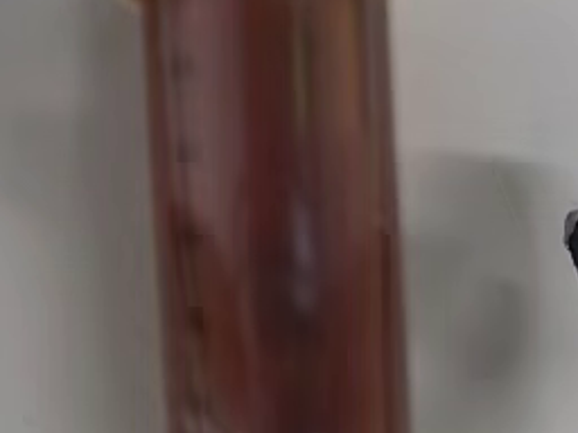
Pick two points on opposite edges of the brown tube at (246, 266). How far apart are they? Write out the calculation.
Real size ≈ 2.7 cm
Endpoints: (158, 268), (397, 265)
Apparent size = √((397 - 158)² + (268 - 265)²) = 239 px
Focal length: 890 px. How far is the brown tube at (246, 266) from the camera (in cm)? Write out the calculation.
Distance = focal length · real size / apparent size = 890 · 2.7 / 239 = 10.1 cm
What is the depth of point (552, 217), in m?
0.112
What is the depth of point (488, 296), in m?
0.112
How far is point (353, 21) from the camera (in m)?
0.096
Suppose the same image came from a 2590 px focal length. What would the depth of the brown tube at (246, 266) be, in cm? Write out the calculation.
Distance = focal length · real size / apparent size = 2590 · 2.7 / 239 = 29.3 cm
